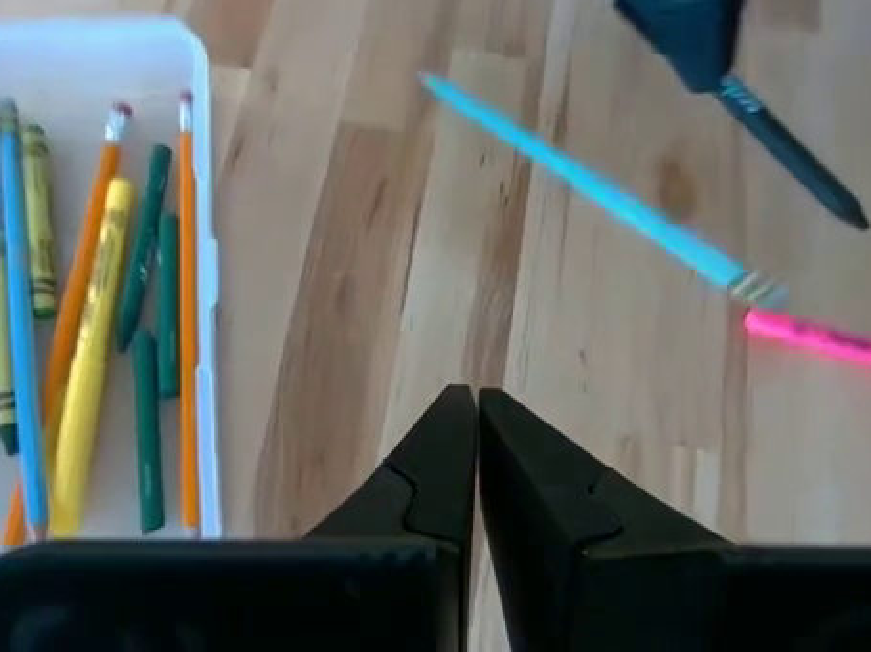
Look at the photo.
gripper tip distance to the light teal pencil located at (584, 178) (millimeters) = 190
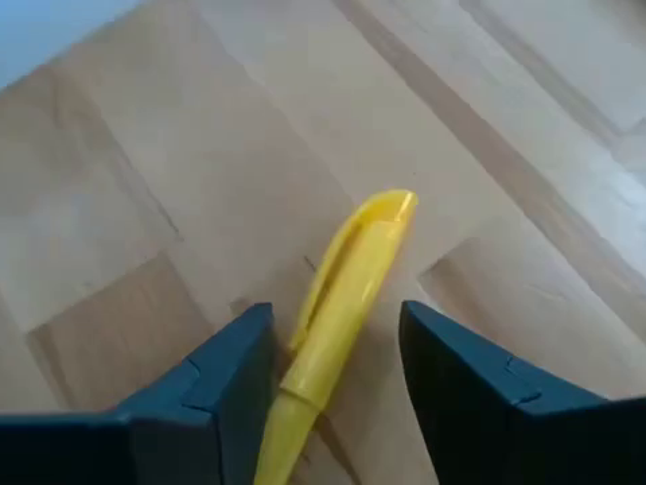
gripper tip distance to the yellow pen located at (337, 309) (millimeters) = 3
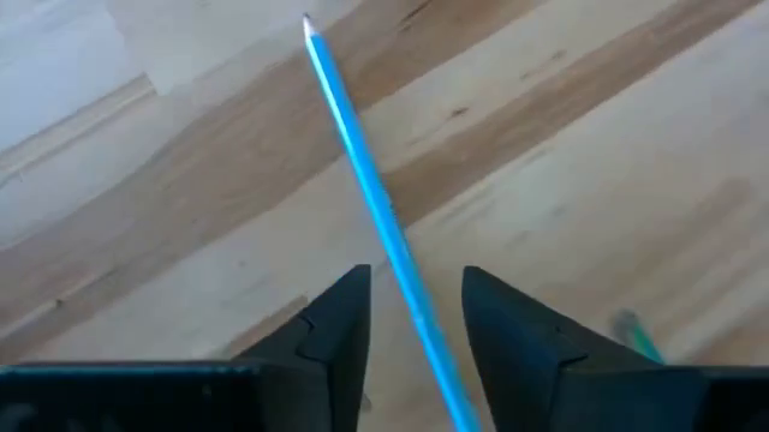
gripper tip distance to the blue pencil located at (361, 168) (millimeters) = 50
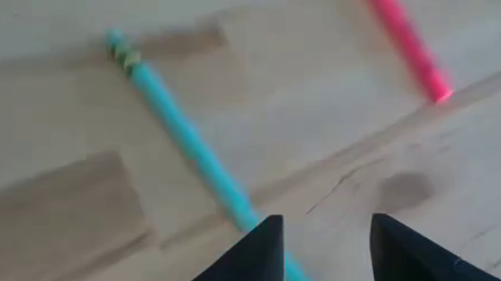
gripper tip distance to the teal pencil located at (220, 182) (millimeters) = 51
